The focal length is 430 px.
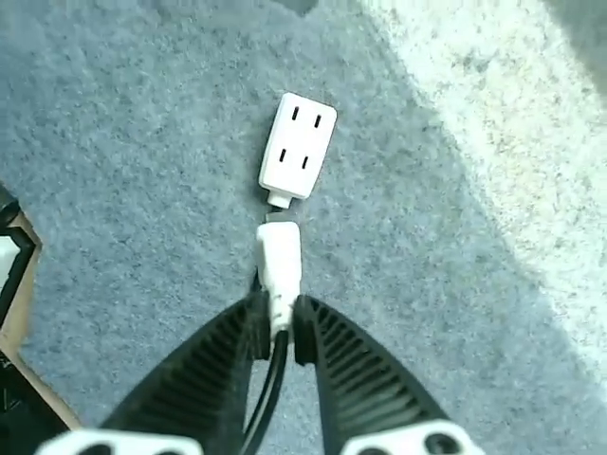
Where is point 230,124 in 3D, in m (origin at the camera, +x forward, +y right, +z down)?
(0.228, -0.044, -0.055)

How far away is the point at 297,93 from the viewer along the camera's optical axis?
229 mm

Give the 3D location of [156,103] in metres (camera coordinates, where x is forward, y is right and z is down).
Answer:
(0.224, -0.082, -0.065)

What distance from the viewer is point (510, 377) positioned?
25.5cm

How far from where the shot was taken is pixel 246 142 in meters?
0.23

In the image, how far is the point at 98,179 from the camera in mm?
224

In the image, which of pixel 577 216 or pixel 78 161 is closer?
pixel 78 161

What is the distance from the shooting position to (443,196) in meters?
0.24

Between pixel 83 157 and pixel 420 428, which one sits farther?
pixel 83 157

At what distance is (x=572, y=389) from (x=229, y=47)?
280 mm

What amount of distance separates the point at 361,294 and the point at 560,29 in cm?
18.6

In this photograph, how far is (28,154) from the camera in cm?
22.1

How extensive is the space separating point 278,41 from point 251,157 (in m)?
0.06

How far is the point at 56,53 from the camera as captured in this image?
217mm

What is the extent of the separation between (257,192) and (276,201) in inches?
0.64

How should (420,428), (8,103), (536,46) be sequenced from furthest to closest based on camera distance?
(536,46) > (8,103) > (420,428)

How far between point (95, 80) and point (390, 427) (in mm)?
220

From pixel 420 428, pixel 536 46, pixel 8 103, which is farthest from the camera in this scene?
pixel 536 46

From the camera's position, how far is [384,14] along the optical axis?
0.23 m

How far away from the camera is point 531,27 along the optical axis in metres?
0.24

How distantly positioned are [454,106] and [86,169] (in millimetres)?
200

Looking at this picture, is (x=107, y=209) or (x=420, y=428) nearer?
(x=420, y=428)

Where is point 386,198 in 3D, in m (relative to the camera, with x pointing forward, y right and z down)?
(0.238, 0.041, -0.016)
